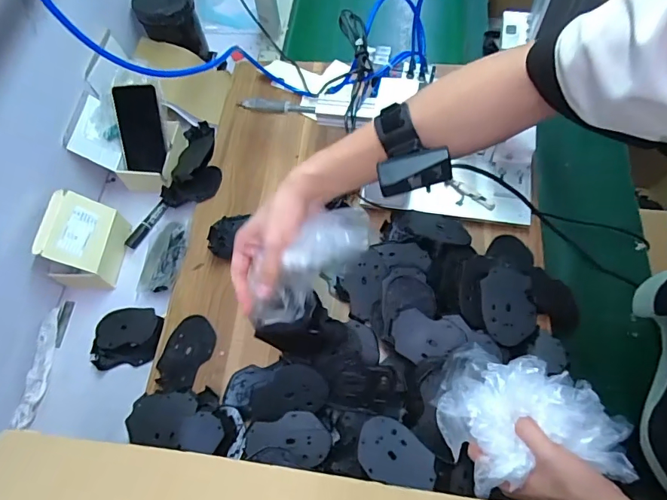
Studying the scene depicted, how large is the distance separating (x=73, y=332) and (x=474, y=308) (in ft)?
2.11

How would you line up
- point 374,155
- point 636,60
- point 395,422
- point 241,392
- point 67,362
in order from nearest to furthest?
point 636,60 → point 374,155 → point 395,422 → point 241,392 → point 67,362

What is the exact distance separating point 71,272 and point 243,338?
0.996 feet

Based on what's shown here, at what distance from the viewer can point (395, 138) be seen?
0.43 metres

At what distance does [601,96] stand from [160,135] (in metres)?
0.73

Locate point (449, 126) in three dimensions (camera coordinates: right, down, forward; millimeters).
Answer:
(110, -118, 422)

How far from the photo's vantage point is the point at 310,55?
1.35m

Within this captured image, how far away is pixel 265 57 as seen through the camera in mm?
978

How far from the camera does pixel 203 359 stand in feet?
2.23

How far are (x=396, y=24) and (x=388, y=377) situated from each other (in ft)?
2.59

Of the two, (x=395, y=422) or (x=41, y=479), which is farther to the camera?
(x=395, y=422)

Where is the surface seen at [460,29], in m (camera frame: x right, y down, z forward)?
(0.286, -0.497, 1.003)

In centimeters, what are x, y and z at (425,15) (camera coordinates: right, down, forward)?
(19.8, -50.5, 95.7)

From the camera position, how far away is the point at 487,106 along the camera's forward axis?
0.40m

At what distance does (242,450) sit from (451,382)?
0.29 metres

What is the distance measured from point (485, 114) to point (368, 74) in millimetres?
365

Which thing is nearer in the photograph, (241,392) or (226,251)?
(241,392)

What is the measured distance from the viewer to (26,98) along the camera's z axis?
29.15 inches

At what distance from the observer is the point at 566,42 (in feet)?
1.14

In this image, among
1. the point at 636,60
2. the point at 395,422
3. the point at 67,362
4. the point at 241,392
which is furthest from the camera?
the point at 67,362

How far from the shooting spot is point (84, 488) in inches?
12.32

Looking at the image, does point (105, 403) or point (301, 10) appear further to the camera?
point (301, 10)

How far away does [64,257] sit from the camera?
686 millimetres
